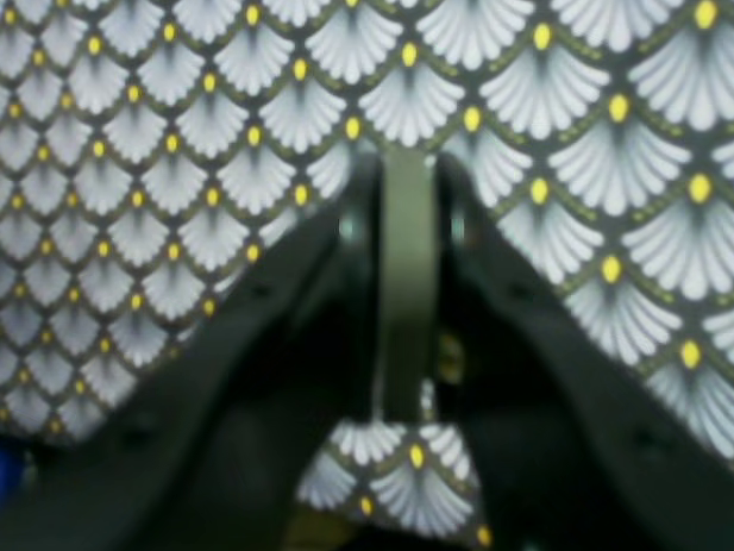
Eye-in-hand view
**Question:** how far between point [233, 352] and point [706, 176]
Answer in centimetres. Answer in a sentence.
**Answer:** The Euclidean distance from point [233, 352] to point [706, 176] measures 12.2 cm.

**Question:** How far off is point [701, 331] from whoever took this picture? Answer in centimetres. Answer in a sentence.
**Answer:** Relative to the camera, point [701, 331] sits at a depth of 15.2 cm.

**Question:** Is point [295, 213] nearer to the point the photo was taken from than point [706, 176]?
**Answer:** no

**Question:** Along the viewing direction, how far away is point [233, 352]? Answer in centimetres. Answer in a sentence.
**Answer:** Point [233, 352] lies at roughly 7.8 cm from the camera.

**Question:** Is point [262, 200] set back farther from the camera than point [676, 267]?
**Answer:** yes

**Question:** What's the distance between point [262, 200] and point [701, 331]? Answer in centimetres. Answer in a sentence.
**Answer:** Going straight from point [262, 200] to point [701, 331] covers 13.7 cm.

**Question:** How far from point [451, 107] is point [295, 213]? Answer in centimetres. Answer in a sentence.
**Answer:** From point [295, 213] to point [451, 107] it is 6.3 cm.

